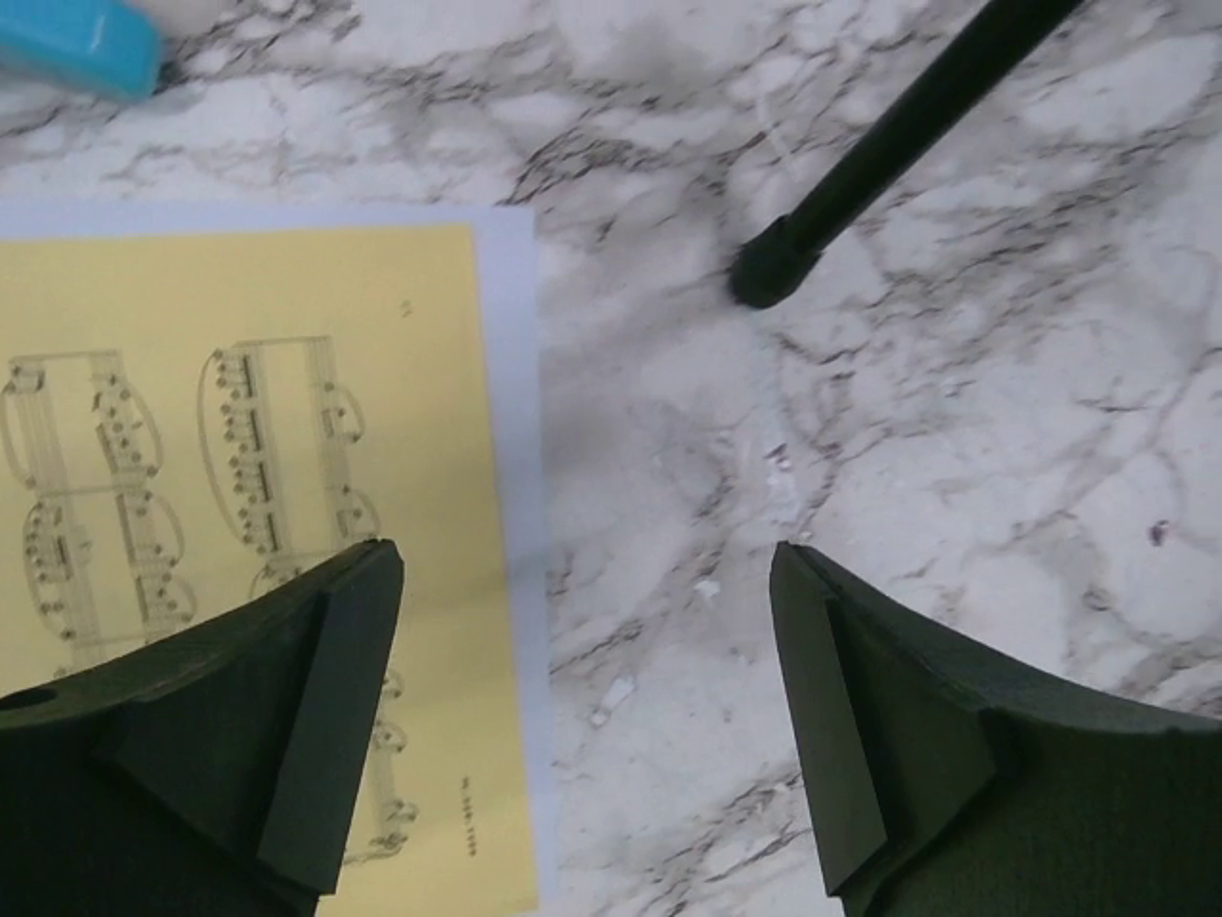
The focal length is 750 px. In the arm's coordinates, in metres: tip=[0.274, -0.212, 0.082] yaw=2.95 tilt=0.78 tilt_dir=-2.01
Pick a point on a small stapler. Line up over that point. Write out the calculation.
Small stapler: at (96, 46)
Where the gripper would land: (539, 505)
Error right in the picture ≈ -0.095 m
Error up in the picture ≈ 0.108 m
Picture right, in the arm's axes = (cos(yaw), sin(yaw)) = (cos(2.95), sin(2.95)) = (-0.982, 0.190)
Picture up, in the arm's axes = (-sin(yaw), cos(yaw)) = (-0.190, -0.982)
Move = error right * picture right + error up * picture up = -0.095 * (-0.982, 0.190) + 0.108 * (-0.190, -0.982) = (0.073, -0.124) m
Target = tip + move = (0.274, -0.212) + (0.073, -0.124) = (0.347, -0.336) m
Length of the move = sqrt(0.073^2 + (-0.124)^2) = 0.144 m
Lined up before moving (within 0.02 m)? 0.144 >= 0.02, so no
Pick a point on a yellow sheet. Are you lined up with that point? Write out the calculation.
Yellow sheet: at (222, 400)
Where the gripper would land: (539, 505)
Error right in the picture ≈ -0.082 m
Error up in the picture ≈ 0.032 m
Picture right, in the arm's axes = (cos(yaw), sin(yaw)) = (cos(2.95), sin(2.95)) = (-0.982, 0.190)
Picture up, in the arm's axes = (-sin(yaw), cos(yaw)) = (-0.190, -0.982)
Move = error right * picture right + error up * picture up = -0.082 * (-0.982, 0.190) + 0.032 * (-0.190, -0.982) = (0.074, -0.047) m
Target = tip + move = (0.274, -0.212) + (0.074, -0.047) = (0.348, -0.259) m
Length of the move = sqrt(0.074^2 + (-0.047)^2) = 0.088 m
Lined up (within 0.02 m)? 0.088 >= 0.02, so no
